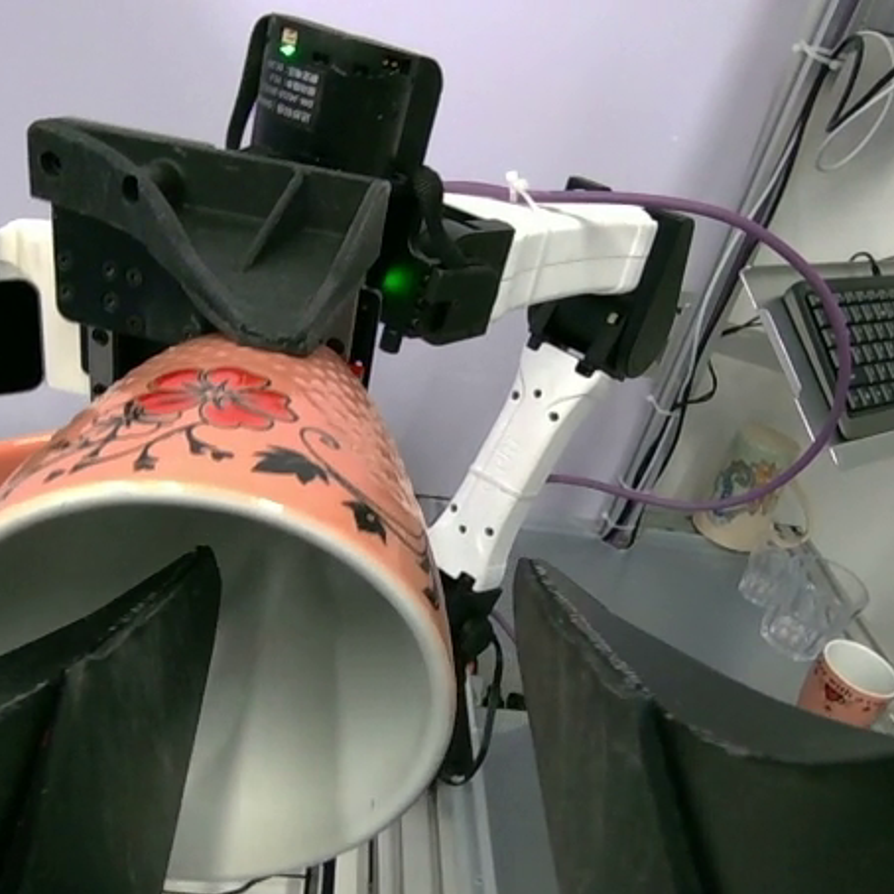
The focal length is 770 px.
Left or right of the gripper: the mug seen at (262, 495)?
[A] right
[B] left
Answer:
B
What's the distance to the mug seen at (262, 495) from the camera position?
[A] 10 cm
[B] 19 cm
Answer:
A
